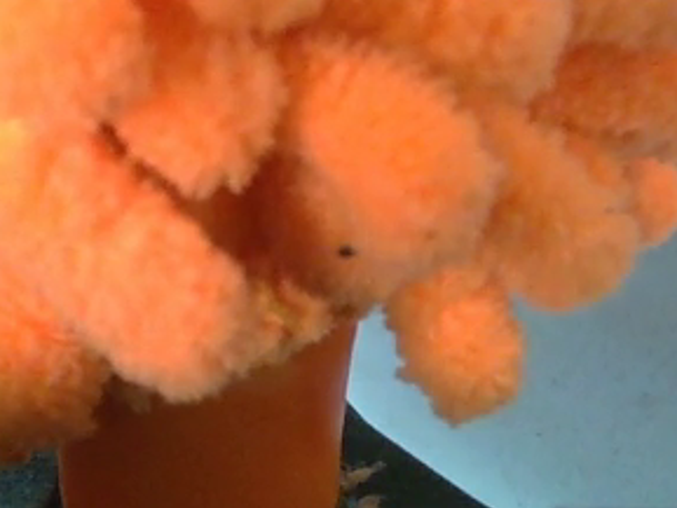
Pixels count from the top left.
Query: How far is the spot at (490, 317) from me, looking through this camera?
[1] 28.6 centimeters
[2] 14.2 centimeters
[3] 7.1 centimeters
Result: 3
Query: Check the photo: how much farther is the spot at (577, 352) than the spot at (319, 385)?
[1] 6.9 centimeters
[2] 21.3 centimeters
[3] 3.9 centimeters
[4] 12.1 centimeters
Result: 2
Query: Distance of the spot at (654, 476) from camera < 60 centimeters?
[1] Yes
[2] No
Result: 1
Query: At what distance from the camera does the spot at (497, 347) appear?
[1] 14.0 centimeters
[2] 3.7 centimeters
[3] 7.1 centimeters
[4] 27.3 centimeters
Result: 3
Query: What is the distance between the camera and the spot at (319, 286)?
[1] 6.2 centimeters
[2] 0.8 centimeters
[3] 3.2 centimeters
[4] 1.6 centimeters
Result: 1
